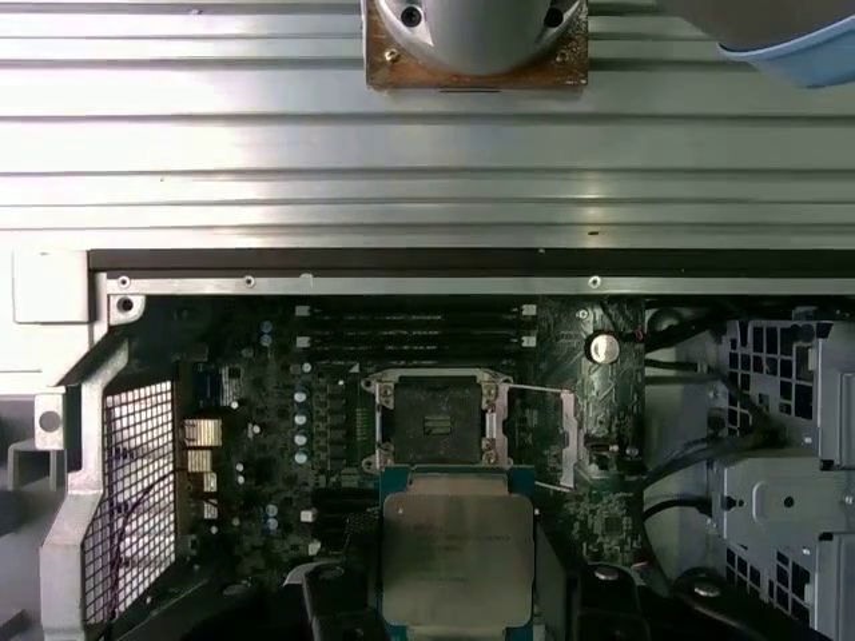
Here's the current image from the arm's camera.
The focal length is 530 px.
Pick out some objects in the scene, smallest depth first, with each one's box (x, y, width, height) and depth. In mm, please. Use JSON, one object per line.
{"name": "silver coin cell battery", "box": [585, 333, 36, 32], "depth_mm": 357}
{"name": "green computer motherboard", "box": [190, 296, 454, 289], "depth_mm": 359}

